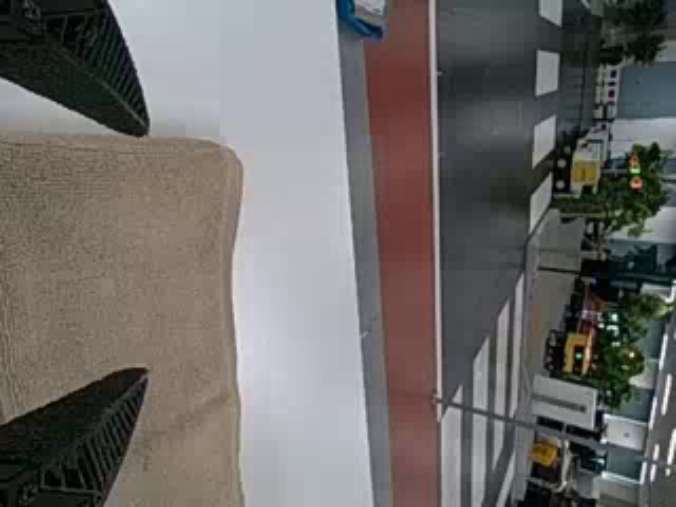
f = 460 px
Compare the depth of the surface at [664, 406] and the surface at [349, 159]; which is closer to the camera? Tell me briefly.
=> The closer one is the surface at [349, 159].
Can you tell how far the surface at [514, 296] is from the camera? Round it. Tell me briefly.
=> Close to 6.1 m.
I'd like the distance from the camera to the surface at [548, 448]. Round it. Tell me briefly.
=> 8.3 m, roughly.
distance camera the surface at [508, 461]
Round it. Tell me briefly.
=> Roughly 7.0 m.
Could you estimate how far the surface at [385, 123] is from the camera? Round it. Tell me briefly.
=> I'd say 2.4 m.
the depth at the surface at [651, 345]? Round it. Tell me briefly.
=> 12.6 m.
